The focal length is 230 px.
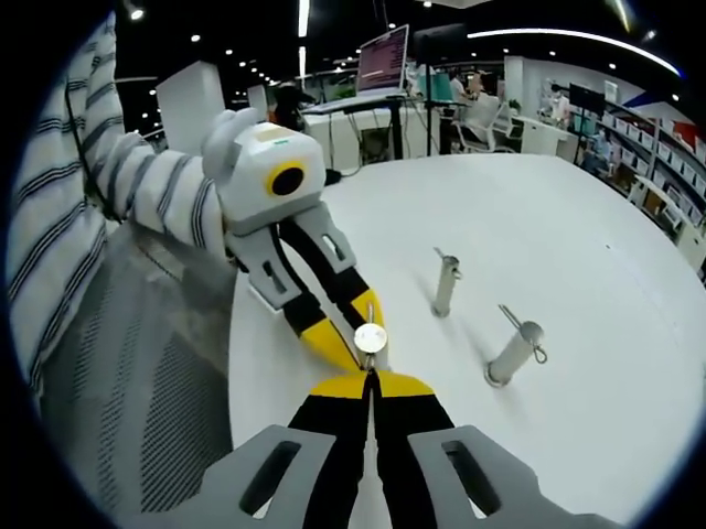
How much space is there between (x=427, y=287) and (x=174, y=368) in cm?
27.1

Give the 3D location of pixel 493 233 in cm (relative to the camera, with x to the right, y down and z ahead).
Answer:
(18.4, -5.2, 29.5)

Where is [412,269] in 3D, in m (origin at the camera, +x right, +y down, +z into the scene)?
(0.053, 0.000, 0.258)

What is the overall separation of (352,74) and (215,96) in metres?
2.936

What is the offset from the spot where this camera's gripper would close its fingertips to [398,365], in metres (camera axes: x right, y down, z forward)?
(0.024, 0.016, 0.052)

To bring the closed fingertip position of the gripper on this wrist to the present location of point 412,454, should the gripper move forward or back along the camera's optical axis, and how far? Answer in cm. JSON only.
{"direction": "back", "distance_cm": 7.8}

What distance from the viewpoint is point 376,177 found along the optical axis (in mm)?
473

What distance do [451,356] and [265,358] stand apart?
165 millimetres

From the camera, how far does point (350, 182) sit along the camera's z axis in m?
0.465

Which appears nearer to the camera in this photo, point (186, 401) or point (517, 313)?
point (186, 401)

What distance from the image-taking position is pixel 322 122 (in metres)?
1.644

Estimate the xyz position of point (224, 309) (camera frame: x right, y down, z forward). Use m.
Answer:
(-0.168, 0.048, 0.243)

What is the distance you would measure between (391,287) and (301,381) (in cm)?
13.0

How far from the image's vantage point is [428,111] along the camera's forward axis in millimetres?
1527

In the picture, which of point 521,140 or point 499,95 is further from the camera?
point 499,95

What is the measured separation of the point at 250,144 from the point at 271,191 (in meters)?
0.033

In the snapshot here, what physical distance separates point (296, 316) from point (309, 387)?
0.070 metres

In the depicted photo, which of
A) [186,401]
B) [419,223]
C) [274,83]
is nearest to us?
[186,401]

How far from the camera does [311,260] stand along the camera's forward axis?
0.183m

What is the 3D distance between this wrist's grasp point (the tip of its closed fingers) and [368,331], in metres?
0.027

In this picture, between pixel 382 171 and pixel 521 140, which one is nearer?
pixel 382 171

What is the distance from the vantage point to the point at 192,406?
0.144m

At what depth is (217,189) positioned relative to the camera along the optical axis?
0.127 meters

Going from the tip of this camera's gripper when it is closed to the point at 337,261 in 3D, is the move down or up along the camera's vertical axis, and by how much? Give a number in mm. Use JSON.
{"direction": "up", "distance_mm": 67}

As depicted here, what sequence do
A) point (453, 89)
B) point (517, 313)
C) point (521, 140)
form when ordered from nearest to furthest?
point (517, 313), point (453, 89), point (521, 140)

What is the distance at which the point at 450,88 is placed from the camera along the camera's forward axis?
1306mm

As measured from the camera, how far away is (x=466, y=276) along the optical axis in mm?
241
